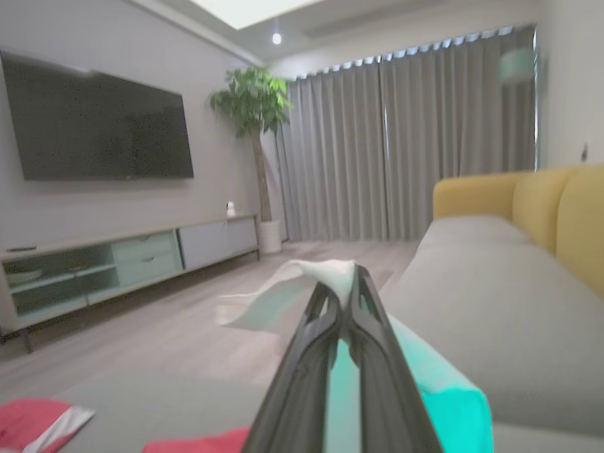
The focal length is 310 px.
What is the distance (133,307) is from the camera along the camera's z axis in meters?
2.19

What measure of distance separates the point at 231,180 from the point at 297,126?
48.54 inches

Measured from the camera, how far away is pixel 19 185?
1.97 meters

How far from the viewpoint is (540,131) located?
2.71 m

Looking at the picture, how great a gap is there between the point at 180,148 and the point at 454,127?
2733 mm

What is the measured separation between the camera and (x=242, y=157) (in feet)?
12.18

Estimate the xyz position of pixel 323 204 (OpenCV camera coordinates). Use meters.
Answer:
(0.284, -0.290, 4.109)

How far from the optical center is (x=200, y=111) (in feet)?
10.57

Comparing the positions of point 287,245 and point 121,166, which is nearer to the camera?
point 121,166

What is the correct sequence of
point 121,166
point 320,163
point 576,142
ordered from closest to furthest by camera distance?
point 576,142 < point 121,166 < point 320,163

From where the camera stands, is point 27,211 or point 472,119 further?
point 472,119

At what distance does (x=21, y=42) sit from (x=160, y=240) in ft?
4.61

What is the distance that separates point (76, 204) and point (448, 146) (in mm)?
3346

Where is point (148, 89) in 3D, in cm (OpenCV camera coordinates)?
(-120.5, -107.8, 268.5)

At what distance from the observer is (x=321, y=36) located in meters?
3.74

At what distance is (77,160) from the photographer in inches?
86.30

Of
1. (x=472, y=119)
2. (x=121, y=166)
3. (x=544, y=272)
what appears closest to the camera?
(x=544, y=272)

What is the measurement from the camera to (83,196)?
2.27 meters

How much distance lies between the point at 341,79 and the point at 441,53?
45.18 inches

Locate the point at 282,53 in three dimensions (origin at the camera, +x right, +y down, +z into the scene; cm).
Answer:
(-22.5, -215.9, 410.3)

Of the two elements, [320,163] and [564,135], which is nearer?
[564,135]

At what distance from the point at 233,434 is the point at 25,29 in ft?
8.97

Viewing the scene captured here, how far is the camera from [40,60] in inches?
81.39
